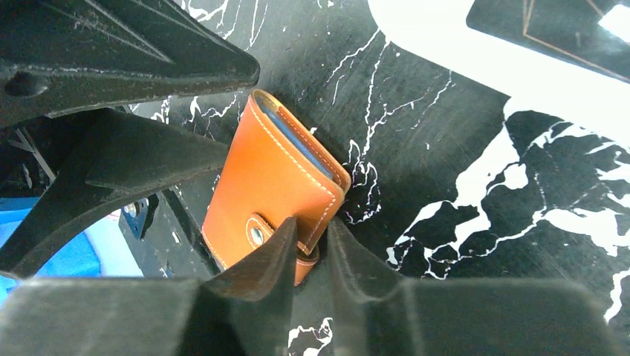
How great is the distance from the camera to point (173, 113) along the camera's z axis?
9.71 inches

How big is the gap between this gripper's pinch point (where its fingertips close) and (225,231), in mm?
67

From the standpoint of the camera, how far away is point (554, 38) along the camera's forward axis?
0.091 meters

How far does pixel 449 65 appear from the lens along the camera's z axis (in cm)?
11.1

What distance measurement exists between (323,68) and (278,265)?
0.312 feet

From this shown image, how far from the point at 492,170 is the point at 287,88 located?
10.3 centimetres

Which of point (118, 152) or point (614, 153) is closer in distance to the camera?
point (614, 153)

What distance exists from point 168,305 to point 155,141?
0.175 metres

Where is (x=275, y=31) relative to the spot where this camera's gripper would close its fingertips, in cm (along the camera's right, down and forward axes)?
(-1.9, -9.5, 1.3)

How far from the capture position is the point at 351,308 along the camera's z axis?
6.6cm

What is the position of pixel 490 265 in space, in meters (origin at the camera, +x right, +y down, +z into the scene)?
(0.063, 0.030, 0.115)

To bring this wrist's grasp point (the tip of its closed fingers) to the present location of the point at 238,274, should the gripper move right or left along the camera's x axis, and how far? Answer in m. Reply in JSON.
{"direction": "left", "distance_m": 0.017}

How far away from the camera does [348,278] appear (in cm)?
7.9

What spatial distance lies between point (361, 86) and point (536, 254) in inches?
3.50

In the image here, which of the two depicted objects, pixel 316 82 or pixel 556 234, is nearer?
pixel 556 234

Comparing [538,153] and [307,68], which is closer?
[538,153]

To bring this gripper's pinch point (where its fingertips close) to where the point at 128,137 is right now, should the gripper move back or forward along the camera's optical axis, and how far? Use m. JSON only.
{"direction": "forward", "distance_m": 0.032}

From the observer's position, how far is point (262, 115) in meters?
0.148

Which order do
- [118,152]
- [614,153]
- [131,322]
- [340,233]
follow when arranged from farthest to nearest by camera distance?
[118,152] → [340,233] → [614,153] → [131,322]

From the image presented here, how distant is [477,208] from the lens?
0.114m

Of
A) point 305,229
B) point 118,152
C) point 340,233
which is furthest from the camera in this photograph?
point 118,152

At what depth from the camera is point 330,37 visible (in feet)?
0.464

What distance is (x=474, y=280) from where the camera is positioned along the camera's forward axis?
0.112 feet

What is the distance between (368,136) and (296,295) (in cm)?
10.6

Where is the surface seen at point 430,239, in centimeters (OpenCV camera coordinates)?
(4.6, 2.3, 12.8)

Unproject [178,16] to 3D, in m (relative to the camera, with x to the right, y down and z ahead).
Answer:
(-0.055, -0.066, 0.128)

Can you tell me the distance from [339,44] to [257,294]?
114 mm
